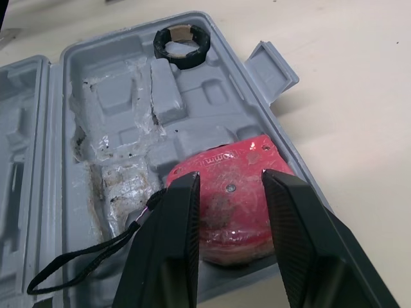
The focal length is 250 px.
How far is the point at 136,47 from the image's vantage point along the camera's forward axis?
214 millimetres

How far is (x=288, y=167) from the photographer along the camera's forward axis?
119 millimetres

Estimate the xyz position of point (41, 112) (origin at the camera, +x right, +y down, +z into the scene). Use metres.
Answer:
(-0.111, -0.027, 0.165)

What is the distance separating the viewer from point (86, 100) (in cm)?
19.2

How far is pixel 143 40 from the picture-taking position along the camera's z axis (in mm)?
208

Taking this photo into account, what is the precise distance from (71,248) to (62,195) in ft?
0.098

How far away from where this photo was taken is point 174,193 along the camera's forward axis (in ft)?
0.257

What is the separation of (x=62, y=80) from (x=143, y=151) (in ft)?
0.291

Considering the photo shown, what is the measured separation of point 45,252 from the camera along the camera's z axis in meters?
0.116

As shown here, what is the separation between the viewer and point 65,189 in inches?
5.28

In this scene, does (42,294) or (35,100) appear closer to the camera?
(42,294)

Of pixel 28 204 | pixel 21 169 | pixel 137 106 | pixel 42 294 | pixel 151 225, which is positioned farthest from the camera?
pixel 137 106

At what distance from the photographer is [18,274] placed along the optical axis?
0.375 ft

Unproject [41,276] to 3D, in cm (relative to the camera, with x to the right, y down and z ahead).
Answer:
(-7.0, 5.1, 10.4)

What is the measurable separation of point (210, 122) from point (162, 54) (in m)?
0.075

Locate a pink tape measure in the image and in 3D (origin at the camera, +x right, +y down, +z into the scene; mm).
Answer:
(231, 192), at (10, 17, 110)

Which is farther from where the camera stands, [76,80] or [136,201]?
[76,80]

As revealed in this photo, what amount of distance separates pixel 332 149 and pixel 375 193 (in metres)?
0.032
